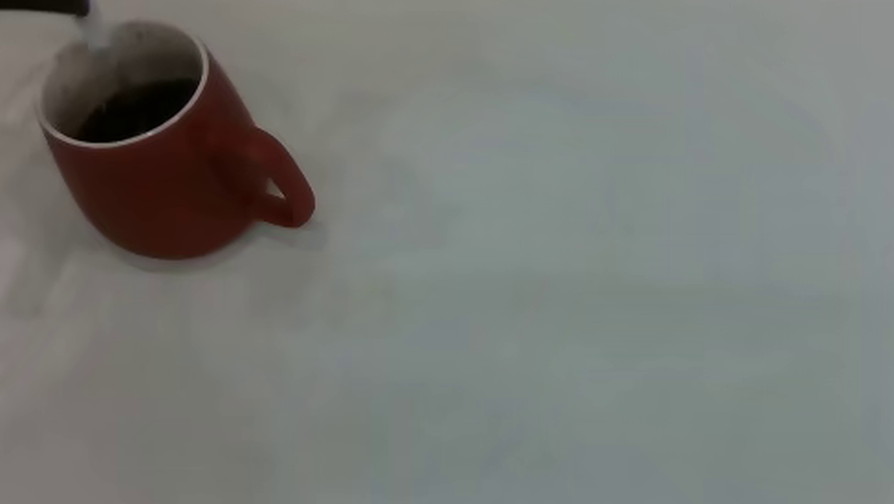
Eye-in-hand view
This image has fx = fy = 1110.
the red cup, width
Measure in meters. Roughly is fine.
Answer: ~0.10 metres.
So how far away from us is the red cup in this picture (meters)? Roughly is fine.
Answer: ~0.51 metres.
